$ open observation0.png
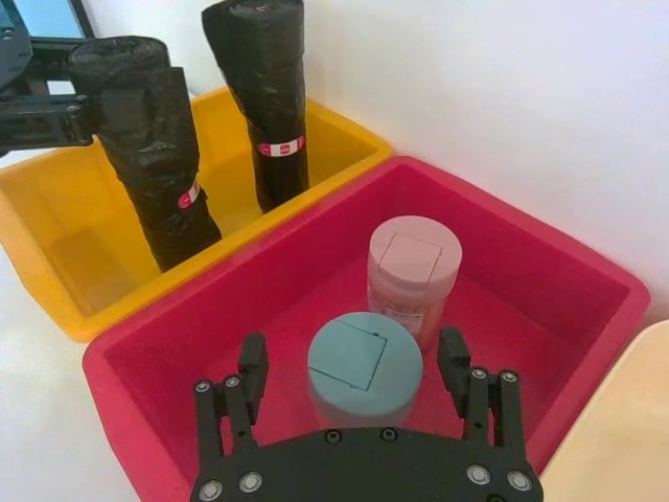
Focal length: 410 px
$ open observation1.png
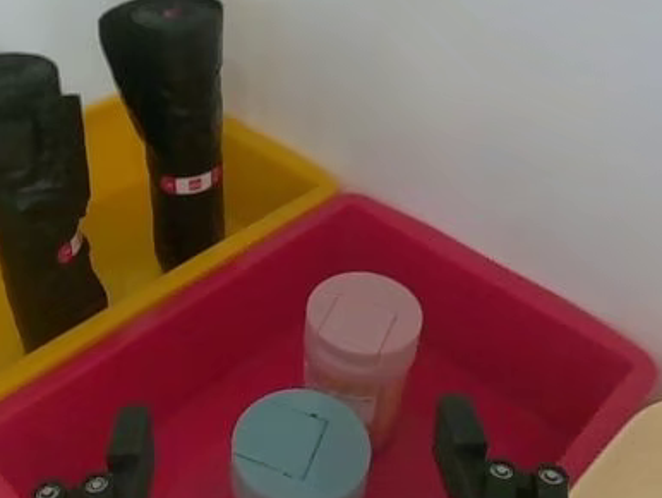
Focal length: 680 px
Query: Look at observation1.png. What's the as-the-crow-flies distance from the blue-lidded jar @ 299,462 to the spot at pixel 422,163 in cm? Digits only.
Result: 17.8
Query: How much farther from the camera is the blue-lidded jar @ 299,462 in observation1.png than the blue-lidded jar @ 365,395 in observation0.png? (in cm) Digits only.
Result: 6.7
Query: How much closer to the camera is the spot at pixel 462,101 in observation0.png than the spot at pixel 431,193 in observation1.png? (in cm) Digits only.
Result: 9.9
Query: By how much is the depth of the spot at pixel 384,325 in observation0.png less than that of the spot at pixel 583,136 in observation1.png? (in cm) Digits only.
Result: 10.6
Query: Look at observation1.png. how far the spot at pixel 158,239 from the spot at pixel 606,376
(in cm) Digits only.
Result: 24.6
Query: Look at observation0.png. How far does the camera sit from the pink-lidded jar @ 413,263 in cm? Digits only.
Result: 21.3
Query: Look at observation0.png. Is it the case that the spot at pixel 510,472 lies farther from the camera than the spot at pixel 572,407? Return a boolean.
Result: false
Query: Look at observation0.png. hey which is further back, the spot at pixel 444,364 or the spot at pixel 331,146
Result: spot at pixel 331,146
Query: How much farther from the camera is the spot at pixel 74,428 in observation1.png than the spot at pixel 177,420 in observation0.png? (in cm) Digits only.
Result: 4.8
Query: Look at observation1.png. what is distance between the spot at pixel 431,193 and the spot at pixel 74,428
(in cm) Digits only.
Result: 20.8
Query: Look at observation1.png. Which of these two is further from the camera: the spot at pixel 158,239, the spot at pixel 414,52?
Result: spot at pixel 158,239
